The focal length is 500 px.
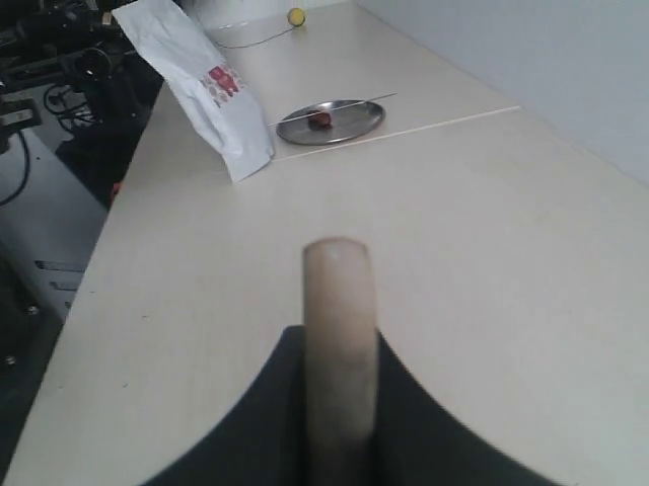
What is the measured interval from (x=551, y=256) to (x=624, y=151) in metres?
0.210

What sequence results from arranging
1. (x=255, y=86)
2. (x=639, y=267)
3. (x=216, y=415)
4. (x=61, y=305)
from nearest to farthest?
(x=216, y=415) → (x=639, y=267) → (x=255, y=86) → (x=61, y=305)

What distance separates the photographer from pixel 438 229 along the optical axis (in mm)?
605

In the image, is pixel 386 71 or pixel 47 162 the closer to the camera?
pixel 386 71

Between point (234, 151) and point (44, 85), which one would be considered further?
point (44, 85)

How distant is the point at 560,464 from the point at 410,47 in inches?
44.89

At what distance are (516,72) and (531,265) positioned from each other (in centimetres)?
45.9

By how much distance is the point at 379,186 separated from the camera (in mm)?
715

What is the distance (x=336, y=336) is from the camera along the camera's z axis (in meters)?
0.081

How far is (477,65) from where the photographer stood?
3.298 ft

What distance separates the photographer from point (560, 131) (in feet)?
2.505

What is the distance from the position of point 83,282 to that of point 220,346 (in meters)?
0.245

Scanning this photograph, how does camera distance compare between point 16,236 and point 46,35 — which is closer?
point 46,35

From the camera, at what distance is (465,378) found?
41.9cm

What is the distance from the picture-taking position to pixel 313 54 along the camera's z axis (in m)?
1.396

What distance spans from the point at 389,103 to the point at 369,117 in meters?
0.080

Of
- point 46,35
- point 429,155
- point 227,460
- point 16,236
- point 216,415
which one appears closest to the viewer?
point 227,460

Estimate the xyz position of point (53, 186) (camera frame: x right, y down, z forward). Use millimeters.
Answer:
(-699, -94, 1311)

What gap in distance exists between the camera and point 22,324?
51.1 centimetres

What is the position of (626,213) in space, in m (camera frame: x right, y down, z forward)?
(0.345, -0.011, 0.574)

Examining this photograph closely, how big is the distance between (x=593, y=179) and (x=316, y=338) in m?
0.663

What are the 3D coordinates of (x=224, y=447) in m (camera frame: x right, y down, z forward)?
(-0.014, 0.032, 0.071)

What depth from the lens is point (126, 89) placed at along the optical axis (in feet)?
3.590
